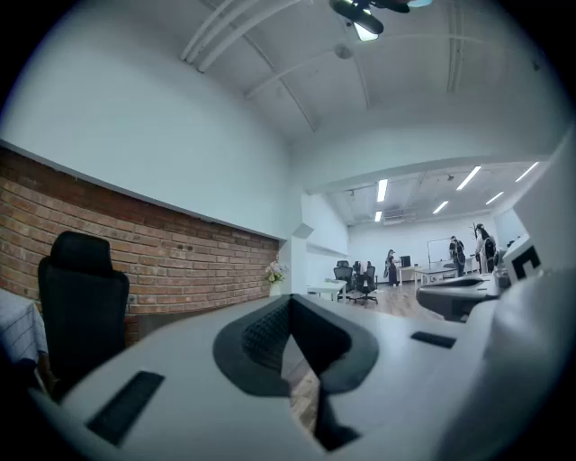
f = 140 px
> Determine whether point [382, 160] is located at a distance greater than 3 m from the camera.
no
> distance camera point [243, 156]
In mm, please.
I'd say 1189 mm.
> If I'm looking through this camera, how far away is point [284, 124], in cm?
176.5 cm or so.
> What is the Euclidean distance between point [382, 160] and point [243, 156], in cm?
About 154.7 cm.
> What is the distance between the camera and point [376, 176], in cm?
Its depth is about 145.7 cm.
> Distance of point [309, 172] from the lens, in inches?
Its depth is about 71.4 in.
